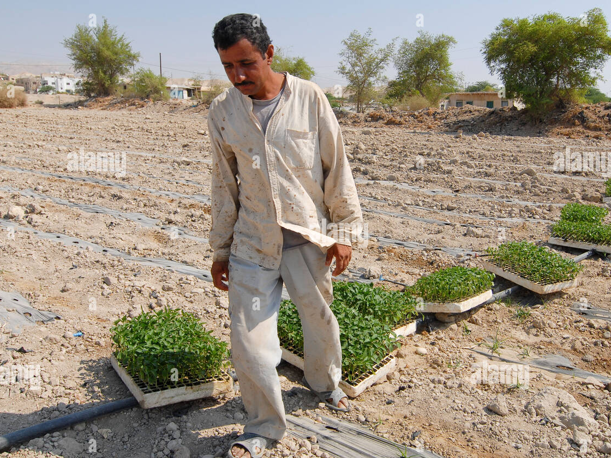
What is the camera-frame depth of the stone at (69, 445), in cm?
251.6
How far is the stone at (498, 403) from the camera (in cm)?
300.4
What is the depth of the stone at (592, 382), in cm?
342.2
